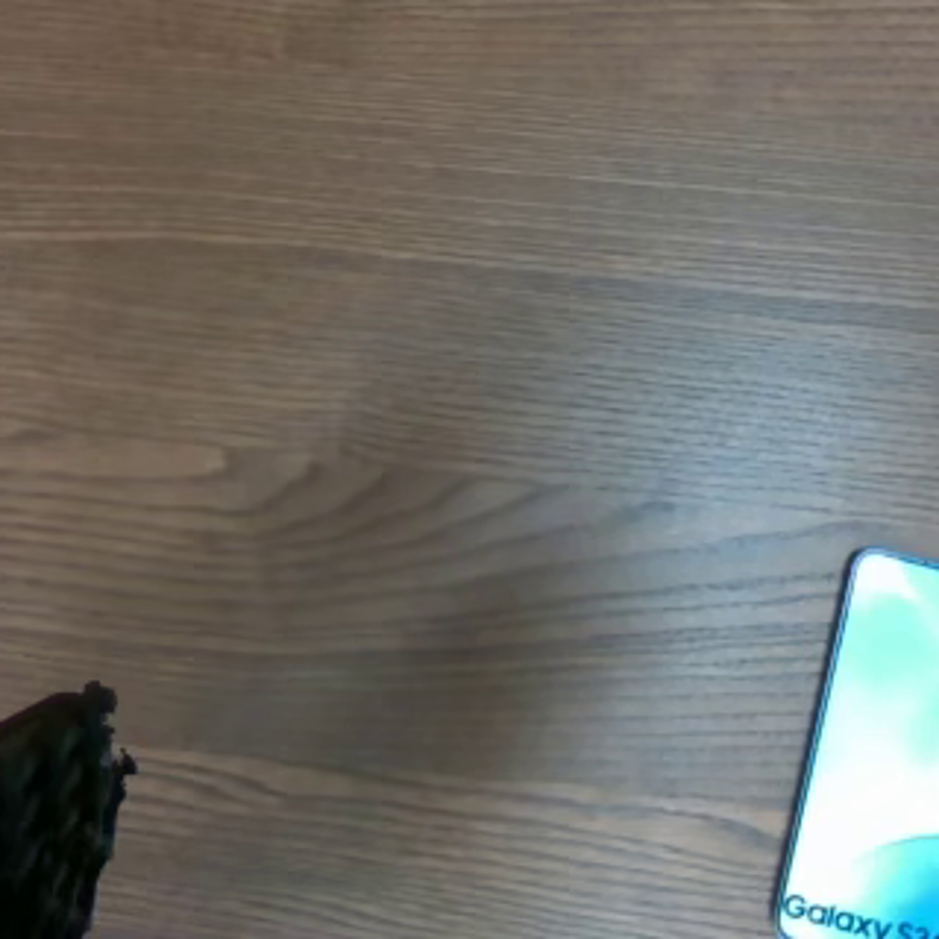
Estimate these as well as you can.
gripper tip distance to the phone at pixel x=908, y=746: 13 inches
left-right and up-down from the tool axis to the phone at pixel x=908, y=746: right: 5 inches, down: 8 inches
